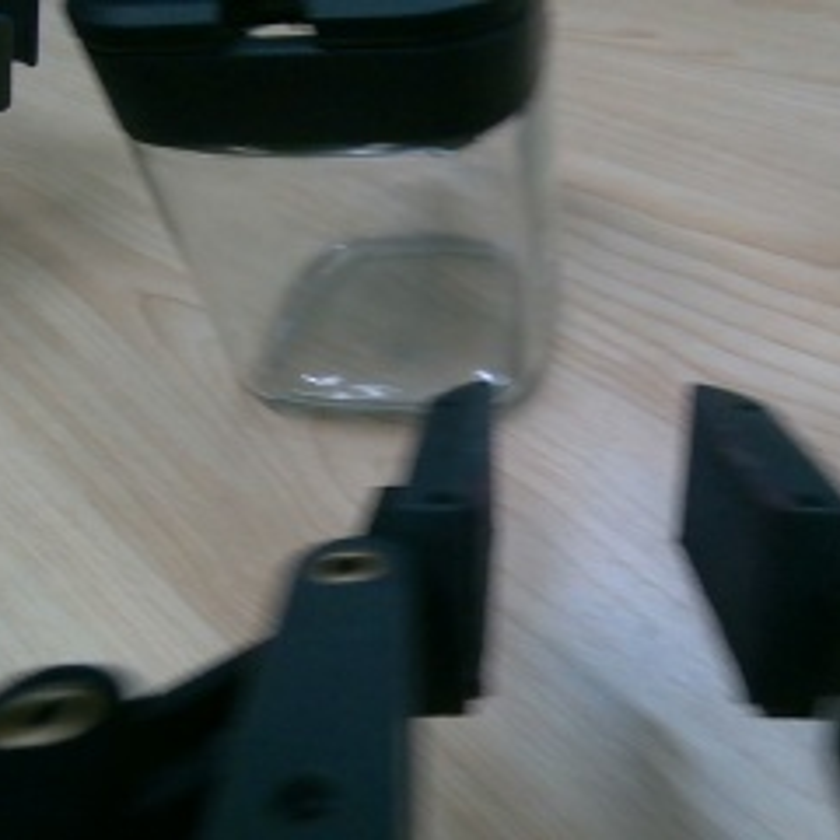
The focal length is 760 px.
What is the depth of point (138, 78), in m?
0.13
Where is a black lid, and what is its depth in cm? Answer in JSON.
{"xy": [232, 75], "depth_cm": 12.2}
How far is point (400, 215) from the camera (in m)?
0.15
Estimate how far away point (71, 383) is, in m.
0.18
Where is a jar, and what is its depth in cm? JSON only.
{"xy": [334, 127], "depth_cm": 12.9}
